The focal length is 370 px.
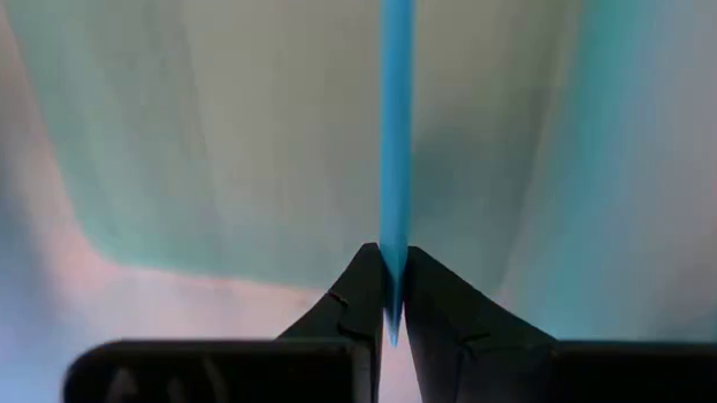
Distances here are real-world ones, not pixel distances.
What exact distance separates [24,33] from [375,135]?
119mm

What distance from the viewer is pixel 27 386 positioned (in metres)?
0.217

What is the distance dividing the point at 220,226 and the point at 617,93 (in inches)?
5.27

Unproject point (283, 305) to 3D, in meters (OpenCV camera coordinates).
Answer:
(-0.031, 0.043, 0.153)

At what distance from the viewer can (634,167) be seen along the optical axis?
0.106m

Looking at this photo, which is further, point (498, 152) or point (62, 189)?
point (62, 189)

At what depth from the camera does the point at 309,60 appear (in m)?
0.109

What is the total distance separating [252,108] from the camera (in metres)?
0.118

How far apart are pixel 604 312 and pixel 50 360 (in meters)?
0.267

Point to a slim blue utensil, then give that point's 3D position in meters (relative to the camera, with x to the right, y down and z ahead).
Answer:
[396,132], at (0.011, -0.020, 0.112)

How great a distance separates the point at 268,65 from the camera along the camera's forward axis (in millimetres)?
112

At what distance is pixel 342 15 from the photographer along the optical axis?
0.102 meters

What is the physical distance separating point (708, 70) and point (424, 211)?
82 millimetres

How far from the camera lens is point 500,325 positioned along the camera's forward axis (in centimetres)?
6.3

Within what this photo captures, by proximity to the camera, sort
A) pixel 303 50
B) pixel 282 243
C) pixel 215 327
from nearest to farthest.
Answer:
pixel 303 50 → pixel 282 243 → pixel 215 327

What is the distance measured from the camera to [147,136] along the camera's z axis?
0.425 feet

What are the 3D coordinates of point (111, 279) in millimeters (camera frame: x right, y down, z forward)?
(-110, 34, 165)

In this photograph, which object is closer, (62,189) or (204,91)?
(204,91)
